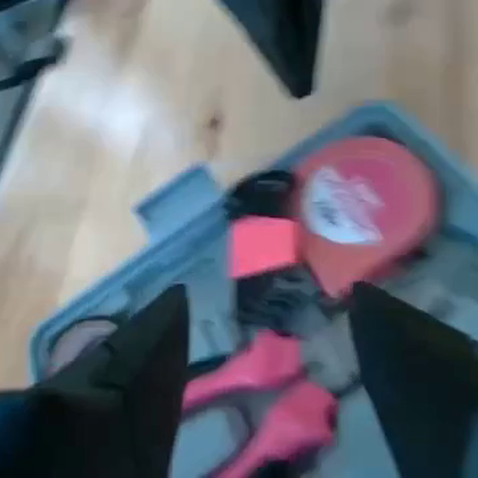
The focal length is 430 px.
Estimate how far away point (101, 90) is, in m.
0.309
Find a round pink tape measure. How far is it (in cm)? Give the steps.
Location: (364, 205)
Opposite edges: (299, 238), (431, 172)
Span in the image = sqrt((431 - 299)**2 + (238 - 172)**2) = 148 px
Actual span ~ 5.5 cm
Depth = focal length * actual span / span in the image = 430 * 5.5 / 148 = 16.0 cm
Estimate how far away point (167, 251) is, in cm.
20.5
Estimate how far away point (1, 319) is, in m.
0.251
